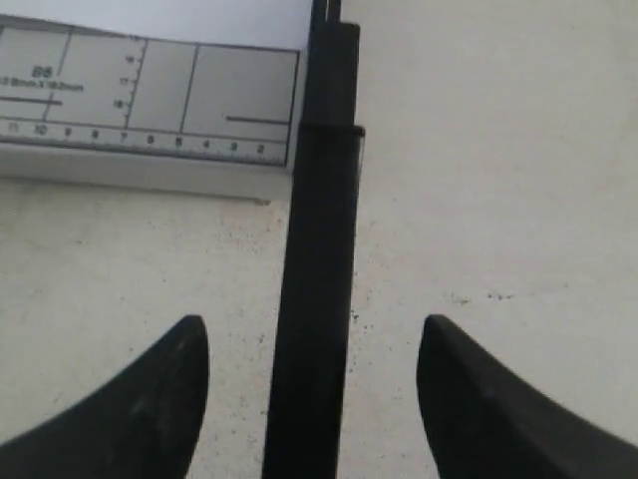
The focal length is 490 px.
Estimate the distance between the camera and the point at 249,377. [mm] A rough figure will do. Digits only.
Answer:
192
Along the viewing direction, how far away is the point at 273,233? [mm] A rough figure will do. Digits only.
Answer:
211
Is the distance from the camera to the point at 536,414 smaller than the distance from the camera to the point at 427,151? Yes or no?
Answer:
yes
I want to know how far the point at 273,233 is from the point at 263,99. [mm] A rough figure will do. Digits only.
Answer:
56
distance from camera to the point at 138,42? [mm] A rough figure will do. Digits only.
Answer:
196
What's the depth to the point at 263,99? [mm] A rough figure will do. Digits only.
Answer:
189
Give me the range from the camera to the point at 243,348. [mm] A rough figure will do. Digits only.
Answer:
195
